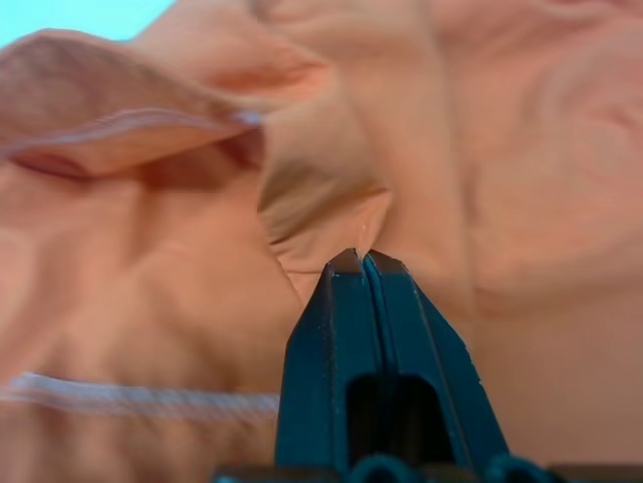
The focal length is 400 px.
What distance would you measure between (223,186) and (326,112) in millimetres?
37

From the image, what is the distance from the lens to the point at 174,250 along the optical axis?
0.107 m

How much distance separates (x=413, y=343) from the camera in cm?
6.5

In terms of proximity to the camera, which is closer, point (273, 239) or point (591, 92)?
point (273, 239)

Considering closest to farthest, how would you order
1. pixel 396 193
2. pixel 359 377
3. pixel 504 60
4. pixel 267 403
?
pixel 359 377 < pixel 267 403 < pixel 396 193 < pixel 504 60

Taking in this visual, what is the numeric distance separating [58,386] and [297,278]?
0.056m

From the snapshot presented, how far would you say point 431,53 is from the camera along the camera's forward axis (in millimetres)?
126

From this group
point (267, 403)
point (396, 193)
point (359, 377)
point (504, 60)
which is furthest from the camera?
point (504, 60)

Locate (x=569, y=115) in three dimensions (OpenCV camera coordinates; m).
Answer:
(0.078, -0.041, 0.123)

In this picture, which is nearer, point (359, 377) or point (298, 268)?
point (359, 377)

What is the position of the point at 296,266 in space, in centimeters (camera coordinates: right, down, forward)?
(-0.6, 0.5, 10.0)

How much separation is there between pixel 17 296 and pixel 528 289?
13.0cm

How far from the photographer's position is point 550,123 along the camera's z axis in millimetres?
120

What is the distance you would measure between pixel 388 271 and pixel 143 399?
5.7 centimetres

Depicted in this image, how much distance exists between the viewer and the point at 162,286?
98 mm

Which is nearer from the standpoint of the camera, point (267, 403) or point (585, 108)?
point (267, 403)

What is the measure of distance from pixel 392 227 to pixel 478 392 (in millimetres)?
52

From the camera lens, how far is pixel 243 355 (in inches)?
3.51

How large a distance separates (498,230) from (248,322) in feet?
0.225

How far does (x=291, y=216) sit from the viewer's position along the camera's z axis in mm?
99

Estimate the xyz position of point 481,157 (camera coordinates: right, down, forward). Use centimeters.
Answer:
(4.7, -2.5, 11.5)

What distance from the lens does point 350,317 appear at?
68 millimetres

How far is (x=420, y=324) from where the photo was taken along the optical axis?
0.068 m
